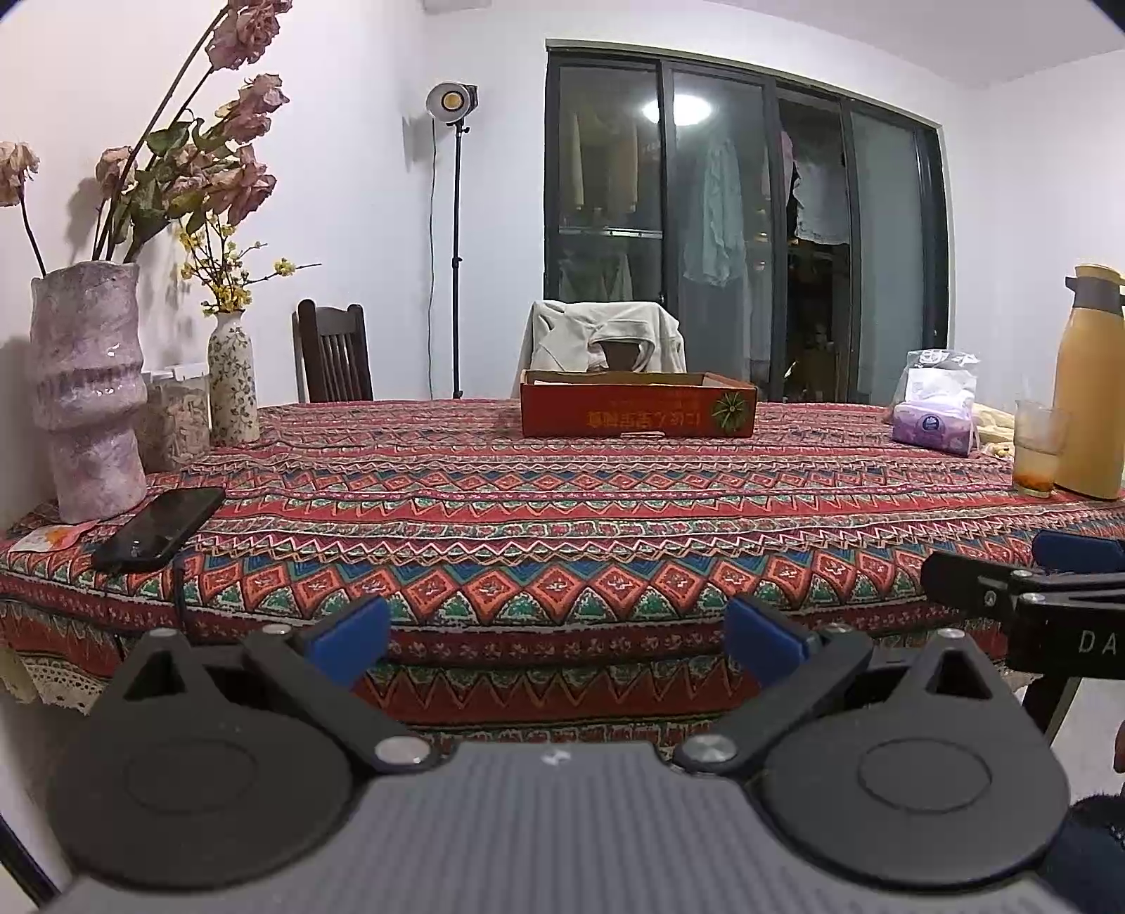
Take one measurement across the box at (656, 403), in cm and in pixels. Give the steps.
Real size ≈ 31.9 cm
Edges: (521, 403), (756, 403)
Apparent size = 756 - 521 = 235 px
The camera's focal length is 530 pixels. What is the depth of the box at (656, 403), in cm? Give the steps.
Depth = focal length × real size / apparent size = 530 × 31.9 / 235 = 71.9 cm
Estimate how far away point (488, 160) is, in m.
1.965
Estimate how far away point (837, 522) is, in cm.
37.8
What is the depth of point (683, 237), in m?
2.378
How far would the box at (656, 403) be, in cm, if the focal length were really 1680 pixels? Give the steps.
Depth = focal length × real size / apparent size = 1680 × 31.9 / 235 = 228.1 cm
